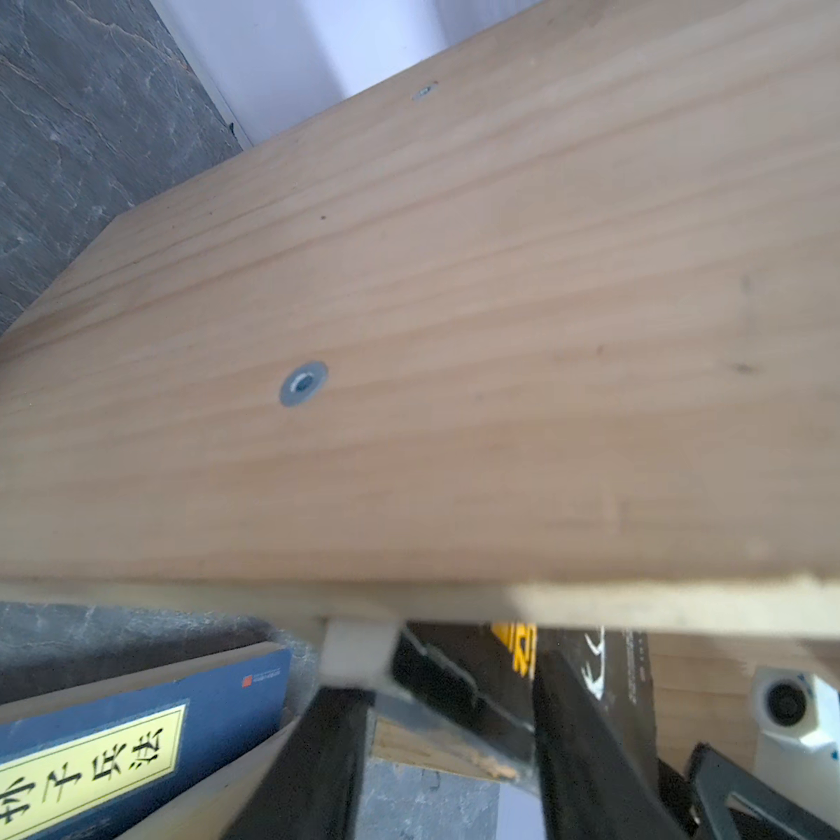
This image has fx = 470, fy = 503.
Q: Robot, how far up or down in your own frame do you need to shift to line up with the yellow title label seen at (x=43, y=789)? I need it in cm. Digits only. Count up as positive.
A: -12.9
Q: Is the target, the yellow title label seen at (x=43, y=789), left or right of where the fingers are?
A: left
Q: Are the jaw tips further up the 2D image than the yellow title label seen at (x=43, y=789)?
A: yes
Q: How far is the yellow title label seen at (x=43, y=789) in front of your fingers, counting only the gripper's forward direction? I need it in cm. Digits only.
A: 5.0
